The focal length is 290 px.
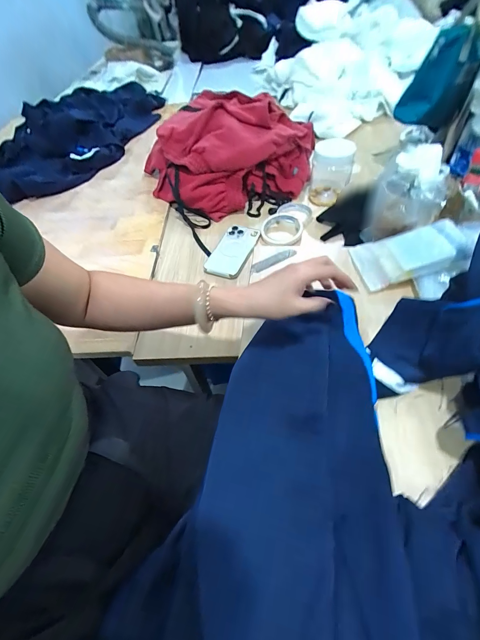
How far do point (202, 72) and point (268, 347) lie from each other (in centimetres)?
160.0

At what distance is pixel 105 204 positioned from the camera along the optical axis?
79.6cm

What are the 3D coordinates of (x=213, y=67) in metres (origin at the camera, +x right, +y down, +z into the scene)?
(-0.123, -1.165, 1.356)

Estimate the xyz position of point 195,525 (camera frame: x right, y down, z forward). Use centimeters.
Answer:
(-4.9, 22.3, 31.9)

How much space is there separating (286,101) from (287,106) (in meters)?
0.02

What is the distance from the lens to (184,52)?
5.050 feet

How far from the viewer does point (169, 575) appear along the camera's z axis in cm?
31.2

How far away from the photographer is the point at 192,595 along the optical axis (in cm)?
28.0

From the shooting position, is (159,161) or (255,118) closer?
(255,118)

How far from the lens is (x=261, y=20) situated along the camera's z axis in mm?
1266

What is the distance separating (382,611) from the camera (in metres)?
0.23

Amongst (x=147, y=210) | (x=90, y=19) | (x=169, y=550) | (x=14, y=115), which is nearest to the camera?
(x=169, y=550)

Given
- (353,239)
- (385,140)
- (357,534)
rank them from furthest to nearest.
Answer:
(385,140) → (353,239) → (357,534)

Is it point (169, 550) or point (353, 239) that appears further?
point (353, 239)

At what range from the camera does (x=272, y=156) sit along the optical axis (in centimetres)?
71.7

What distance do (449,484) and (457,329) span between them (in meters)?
0.18

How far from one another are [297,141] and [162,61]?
117.3 cm

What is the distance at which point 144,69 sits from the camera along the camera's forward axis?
1.26 m

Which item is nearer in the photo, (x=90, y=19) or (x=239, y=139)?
(x=239, y=139)

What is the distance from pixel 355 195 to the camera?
0.62 meters

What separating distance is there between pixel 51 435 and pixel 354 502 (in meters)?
0.30

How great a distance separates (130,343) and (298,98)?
3.619 feet

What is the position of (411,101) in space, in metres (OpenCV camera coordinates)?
(0.408, -0.521, 0.700)
